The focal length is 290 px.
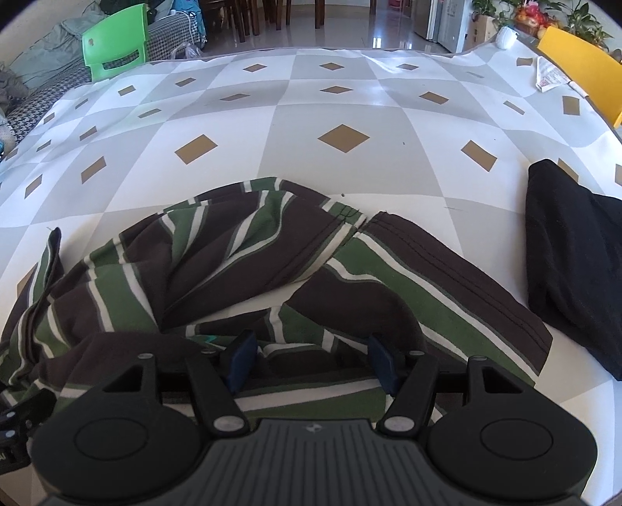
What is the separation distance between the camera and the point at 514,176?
10.46 inches

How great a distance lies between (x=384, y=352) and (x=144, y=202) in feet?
0.852

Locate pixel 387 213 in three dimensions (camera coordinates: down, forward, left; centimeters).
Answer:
(-4.2, 20.6, -5.5)

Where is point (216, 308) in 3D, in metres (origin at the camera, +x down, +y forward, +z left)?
(0.021, 0.154, 0.053)

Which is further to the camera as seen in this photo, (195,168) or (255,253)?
(195,168)

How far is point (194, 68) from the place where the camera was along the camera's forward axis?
1.883 feet

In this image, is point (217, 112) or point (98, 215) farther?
point (217, 112)

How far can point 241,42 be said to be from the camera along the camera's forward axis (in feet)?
5.490

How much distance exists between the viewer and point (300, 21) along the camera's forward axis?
7.037 ft

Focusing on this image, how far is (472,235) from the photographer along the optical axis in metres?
0.209

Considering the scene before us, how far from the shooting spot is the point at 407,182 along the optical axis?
0.241 m

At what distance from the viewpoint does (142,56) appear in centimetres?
59.4

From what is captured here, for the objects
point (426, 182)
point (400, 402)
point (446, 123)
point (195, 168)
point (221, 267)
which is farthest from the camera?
point (446, 123)

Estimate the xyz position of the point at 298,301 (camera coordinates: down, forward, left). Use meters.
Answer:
(0.016, 0.152, 0.007)

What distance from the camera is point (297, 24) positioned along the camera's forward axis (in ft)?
6.753

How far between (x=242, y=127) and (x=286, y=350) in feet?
0.922

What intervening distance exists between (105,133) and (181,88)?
212 millimetres

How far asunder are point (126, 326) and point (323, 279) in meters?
0.111

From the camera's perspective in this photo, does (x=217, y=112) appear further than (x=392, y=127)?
Yes

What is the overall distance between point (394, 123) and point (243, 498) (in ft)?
1.174

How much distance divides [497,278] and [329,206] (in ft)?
0.460

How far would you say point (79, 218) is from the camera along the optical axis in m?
0.244

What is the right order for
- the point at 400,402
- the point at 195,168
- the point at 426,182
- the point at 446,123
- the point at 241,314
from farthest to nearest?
1. the point at 446,123
2. the point at 195,168
3. the point at 426,182
4. the point at 241,314
5. the point at 400,402
